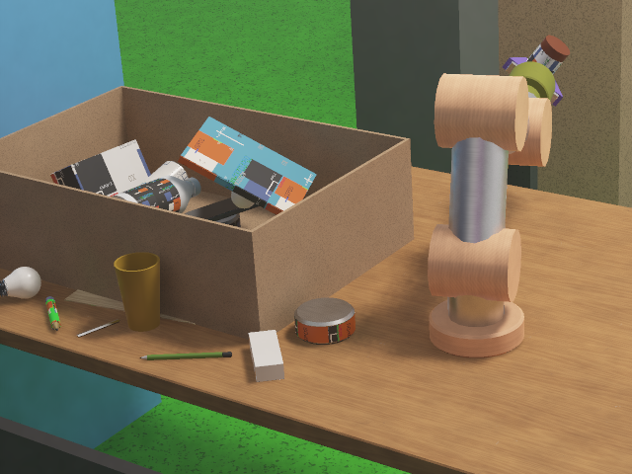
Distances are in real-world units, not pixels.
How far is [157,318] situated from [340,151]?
1.454ft

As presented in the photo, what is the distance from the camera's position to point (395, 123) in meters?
3.558

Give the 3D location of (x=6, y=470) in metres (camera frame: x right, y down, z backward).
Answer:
(-0.358, 0.270, -1.788)

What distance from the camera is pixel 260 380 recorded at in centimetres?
206.3

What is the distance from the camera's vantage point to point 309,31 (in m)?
5.941

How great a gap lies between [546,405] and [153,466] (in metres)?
1.372

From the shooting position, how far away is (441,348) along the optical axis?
210.4cm

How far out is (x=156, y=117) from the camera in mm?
2687

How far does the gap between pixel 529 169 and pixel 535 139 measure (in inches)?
58.80

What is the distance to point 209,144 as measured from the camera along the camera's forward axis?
94.12 inches

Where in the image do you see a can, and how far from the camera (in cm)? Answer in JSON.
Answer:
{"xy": [325, 321], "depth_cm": 213.7}

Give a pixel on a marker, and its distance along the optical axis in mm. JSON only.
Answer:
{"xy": [52, 313], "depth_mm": 2261}

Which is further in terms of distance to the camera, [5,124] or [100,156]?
[5,124]

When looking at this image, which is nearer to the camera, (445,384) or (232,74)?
(445,384)

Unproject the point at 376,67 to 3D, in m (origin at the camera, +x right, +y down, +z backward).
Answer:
(0.139, -0.386, -3.529)

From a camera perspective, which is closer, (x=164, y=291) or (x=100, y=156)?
(x=164, y=291)

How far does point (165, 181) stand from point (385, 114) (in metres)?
1.289

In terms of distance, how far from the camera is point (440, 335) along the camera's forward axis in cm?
209.7

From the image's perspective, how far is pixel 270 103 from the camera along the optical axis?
17.038 feet
